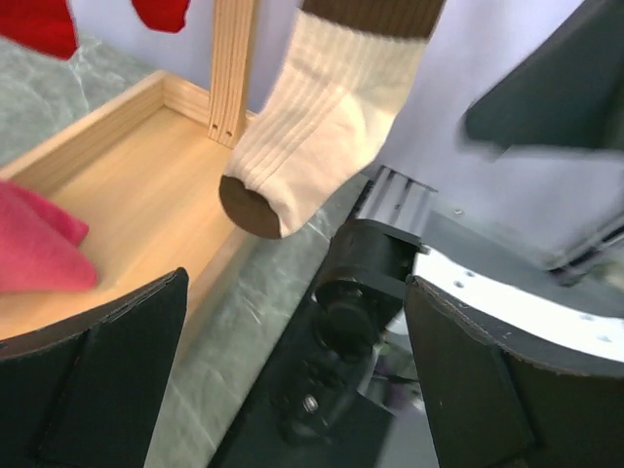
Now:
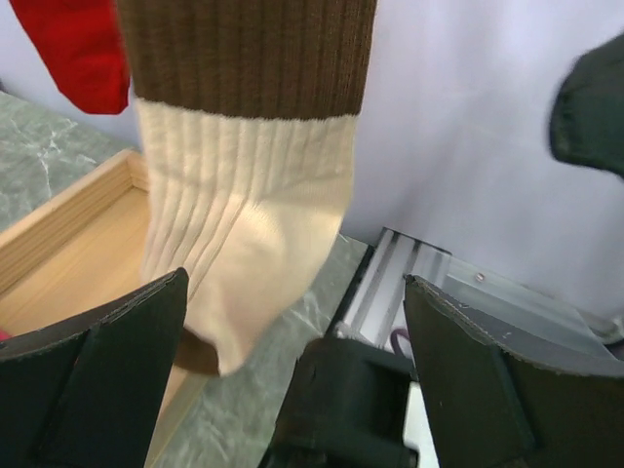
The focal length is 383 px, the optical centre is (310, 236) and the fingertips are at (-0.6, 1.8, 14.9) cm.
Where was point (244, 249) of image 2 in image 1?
[336, 127]
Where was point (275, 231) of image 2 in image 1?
[359, 116]
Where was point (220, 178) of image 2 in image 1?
[335, 74]
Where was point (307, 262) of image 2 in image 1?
[373, 143]
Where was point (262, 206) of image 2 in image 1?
[355, 98]
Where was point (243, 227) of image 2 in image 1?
[339, 111]
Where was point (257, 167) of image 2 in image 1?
[360, 69]
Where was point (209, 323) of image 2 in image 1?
[283, 192]
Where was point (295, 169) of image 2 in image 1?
[380, 75]
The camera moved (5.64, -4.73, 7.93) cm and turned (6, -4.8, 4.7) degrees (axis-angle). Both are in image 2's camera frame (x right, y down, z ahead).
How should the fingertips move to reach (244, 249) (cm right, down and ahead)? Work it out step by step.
In image 1: (336, 127)
Lens distortion: small
Corrected for the turn = (336, 127) rotated by (-6, 4.8, -4.7) degrees = (360, 166)
Parallax in x = 360 − 244 = 116 px
Pixels from centre = 360 − 310 = 50 px
Depth = (focal length × move right − pixels from centre × move ahead) / parallax = (383 × 5.64 − 50 × 7.93) / 116 = (2160.12 − 396.5) / 116 = 1763.62 / 116 = 15.2 cm
Right of the camera = (x − centre x) × depth / focal length = (244 − 310) × 15.2 / 383 = -2.6 cm
Down from the camera = (y − centre y) × depth / focal length = (249 − 236) × 15.2 / 383 = 0.5 cm
From the fingertips = (right, down, depth) − fingertips = (-2.6, 0.5, 15.2) − (-0.6, 1.8, 14.9) = (-2.0, -1.3, 0.3) cm
Between the fingers? maybe
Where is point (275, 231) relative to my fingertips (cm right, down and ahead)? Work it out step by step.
In image 1: (359, 116)
Lens distortion: small
Corrected for the turn = (359, 116) rotated by (-6, 4.8, -4.7) degrees = (382, 153)
Parallax in x = 382 − 275 = 107 px
Pixels from centre = 382 − 310 = 72 px
Depth = (focal length × move right − pixels from centre × move ahead) / parallax = (383 × 5.64 − 72 × 7.93) / 107 = (2160.12 − 570.96) / 107 = 1589.16 / 107 = 14.9 cm
Right of the camera = (x − centre x) × depth / focal length = (275 − 310) × 14.9 / 383 = -1.4 cm
Down from the camera = (y − centre y) × depth / focal length = (231 − 236) × 14.9 / 383 = -0.2 cm
From the fingertips = (right, down, depth) − fingertips = (-1.4, -0.2, 14.9) − (-0.6, 1.8, 14.9) = (-0.8, -2.0, 0.0) cm
Between the fingers? maybe
